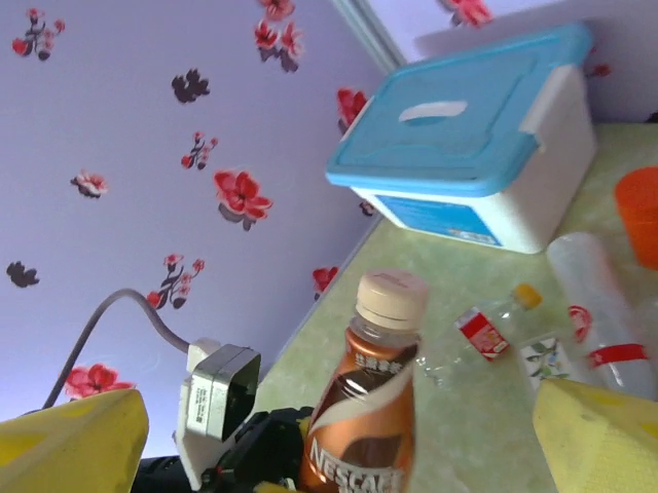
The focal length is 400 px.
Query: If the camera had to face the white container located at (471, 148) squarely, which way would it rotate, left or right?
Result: Right.
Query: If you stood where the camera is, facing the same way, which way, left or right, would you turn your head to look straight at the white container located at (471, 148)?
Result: Right.
